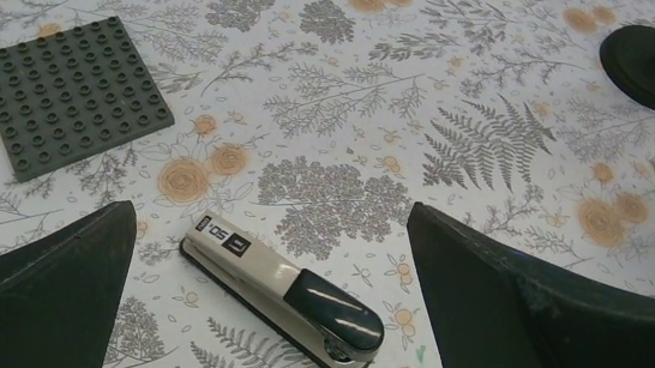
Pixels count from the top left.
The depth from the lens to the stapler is 29.3 cm.
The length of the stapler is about 14.5 cm.
